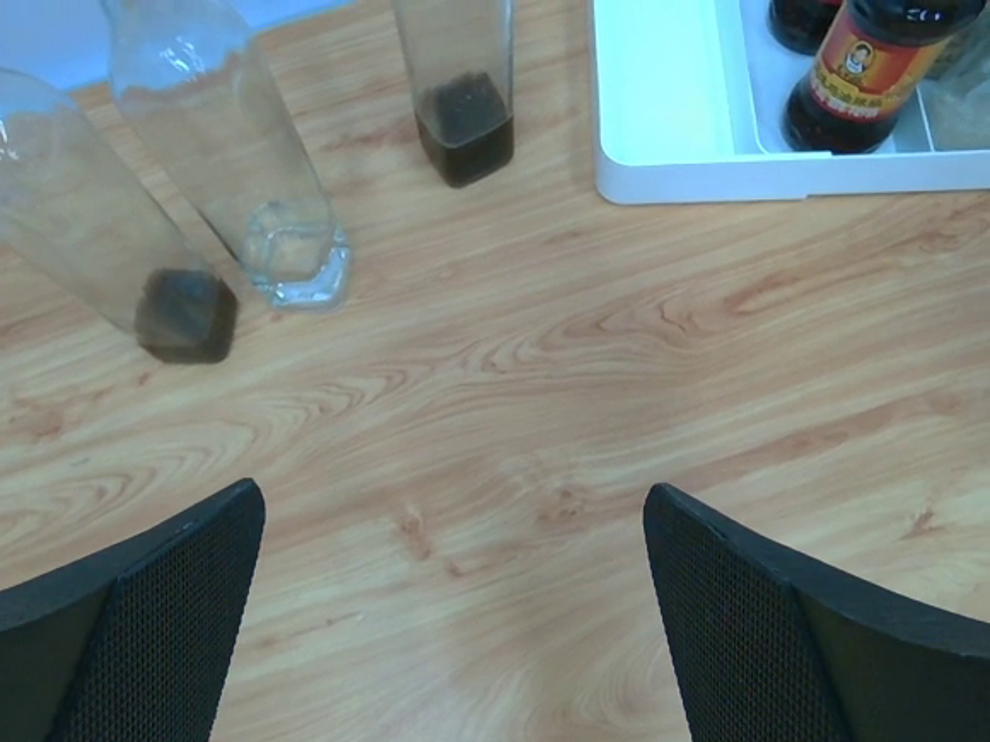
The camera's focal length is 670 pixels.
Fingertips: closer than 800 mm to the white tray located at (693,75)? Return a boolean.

True

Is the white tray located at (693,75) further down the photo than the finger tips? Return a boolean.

False

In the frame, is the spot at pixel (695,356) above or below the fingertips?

Above

